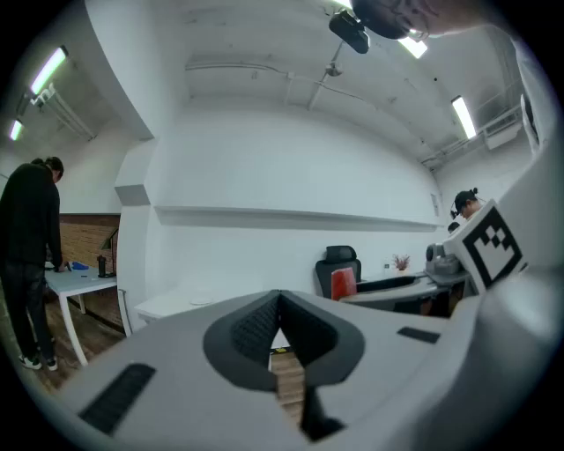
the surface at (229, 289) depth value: 1.10m
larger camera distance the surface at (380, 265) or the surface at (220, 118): The surface at (380, 265)
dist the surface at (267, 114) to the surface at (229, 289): 2.01m
